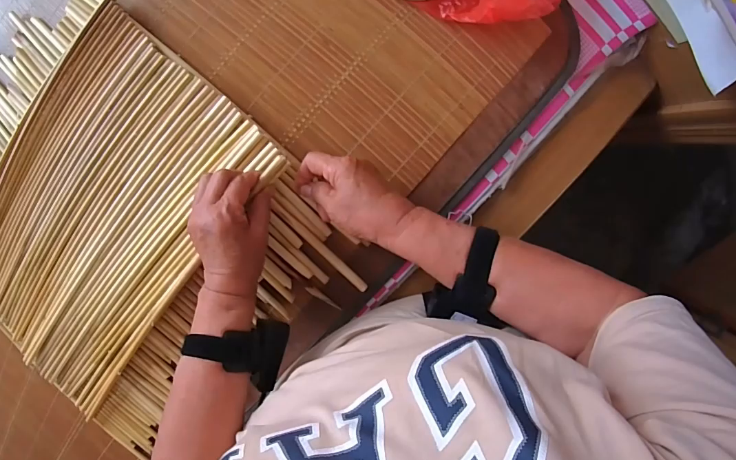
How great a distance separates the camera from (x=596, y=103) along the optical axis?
442mm

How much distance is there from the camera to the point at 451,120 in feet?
1.423

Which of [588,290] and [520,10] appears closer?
[588,290]

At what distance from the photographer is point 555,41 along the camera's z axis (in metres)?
0.419

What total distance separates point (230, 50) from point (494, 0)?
0.284m

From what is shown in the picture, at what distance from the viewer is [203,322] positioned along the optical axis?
346mm

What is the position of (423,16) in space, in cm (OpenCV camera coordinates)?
(6.2, -23.0, 41.3)

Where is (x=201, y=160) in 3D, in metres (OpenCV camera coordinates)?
(-0.174, -0.074, 0.417)

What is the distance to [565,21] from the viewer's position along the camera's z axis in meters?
0.409

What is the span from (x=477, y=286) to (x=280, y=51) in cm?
31.0

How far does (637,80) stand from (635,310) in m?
0.330

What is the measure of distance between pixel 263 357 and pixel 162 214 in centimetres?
19.4

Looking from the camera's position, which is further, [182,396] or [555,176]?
[555,176]

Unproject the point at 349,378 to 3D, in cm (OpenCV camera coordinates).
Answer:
(-1.1, 9.6, 26.3)

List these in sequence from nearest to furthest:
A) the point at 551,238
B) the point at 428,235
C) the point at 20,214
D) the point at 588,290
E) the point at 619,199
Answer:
the point at 588,290, the point at 428,235, the point at 20,214, the point at 619,199, the point at 551,238

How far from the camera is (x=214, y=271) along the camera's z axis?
1.164 ft

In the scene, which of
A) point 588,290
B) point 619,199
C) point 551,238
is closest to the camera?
point 588,290

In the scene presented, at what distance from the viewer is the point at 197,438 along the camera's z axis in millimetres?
283

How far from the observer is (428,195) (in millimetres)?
444

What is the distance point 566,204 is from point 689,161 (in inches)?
18.99

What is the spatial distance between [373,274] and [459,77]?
233 mm

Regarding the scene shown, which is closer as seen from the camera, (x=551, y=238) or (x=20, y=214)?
(x=20, y=214)

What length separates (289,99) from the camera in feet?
1.404
